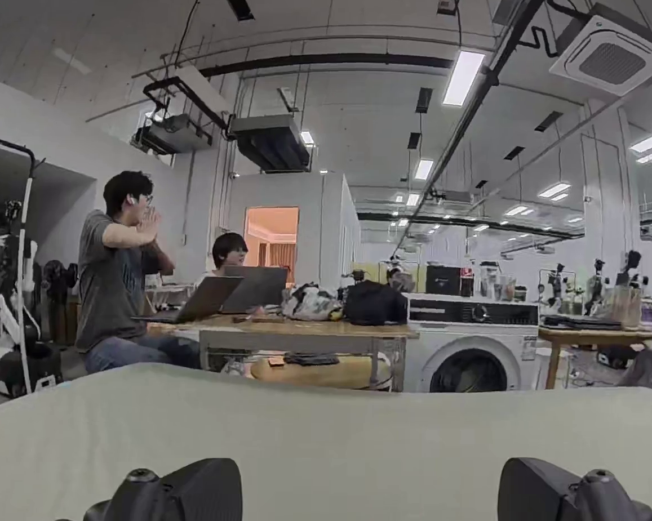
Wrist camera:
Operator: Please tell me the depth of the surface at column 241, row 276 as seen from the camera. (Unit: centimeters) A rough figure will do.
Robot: approximately 131 cm
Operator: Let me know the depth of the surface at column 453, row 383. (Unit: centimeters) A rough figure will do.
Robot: approximately 121 cm
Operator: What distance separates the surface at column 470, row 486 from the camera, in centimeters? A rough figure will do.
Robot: approximately 38 cm
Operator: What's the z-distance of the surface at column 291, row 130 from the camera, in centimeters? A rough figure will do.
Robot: approximately 505 cm
